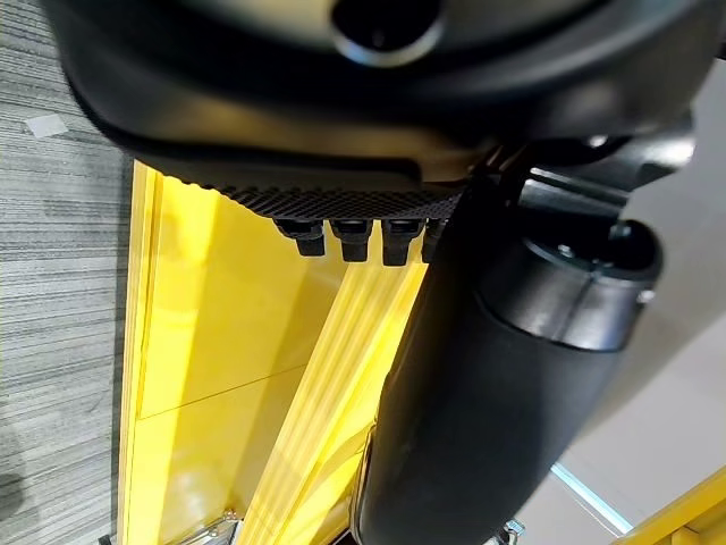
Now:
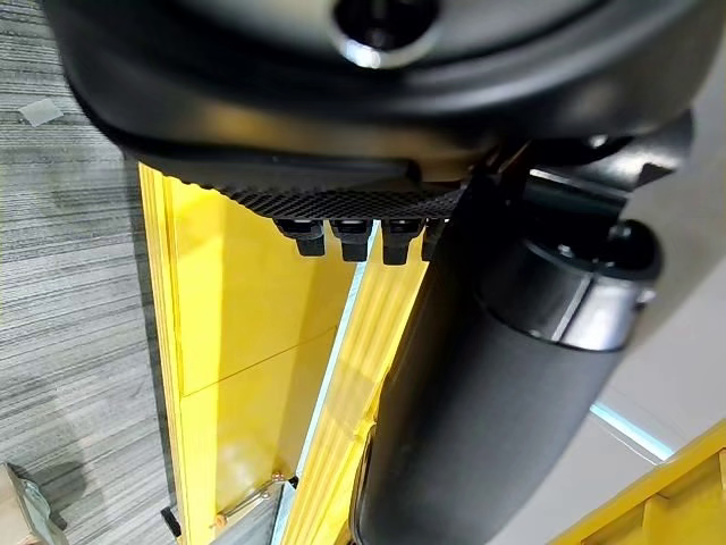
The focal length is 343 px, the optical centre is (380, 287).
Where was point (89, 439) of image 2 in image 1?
[34, 452]
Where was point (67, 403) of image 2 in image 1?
[18, 411]
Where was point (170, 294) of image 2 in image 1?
[143, 314]
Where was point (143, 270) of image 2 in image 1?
[122, 285]
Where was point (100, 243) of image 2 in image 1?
[82, 254]
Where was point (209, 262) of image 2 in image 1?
[188, 286]
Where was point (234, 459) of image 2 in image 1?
[186, 490]
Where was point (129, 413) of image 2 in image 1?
[82, 429]
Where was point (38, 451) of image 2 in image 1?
out of view
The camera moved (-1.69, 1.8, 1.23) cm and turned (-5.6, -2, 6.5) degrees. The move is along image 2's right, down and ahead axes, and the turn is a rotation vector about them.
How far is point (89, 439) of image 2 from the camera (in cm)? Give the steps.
Match in image 1: (34, 452)
Lens distortion: small
Corrected for the turn = (34, 452) rotated by (5.6, 2, -6.5) degrees = (89, 442)
Disparity in y = 442 - 439 = 3 px, too small to triangulate
Depth ≈ 80.2 cm
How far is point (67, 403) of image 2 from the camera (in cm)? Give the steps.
Match in image 1: (18, 411)
Lens distortion: small
Corrected for the turn = (18, 411) rotated by (5.6, 2, -6.5) degrees = (67, 407)
Disparity in y = 407 - 403 = 4 px, too small to triangulate
Depth ≈ 72.1 cm
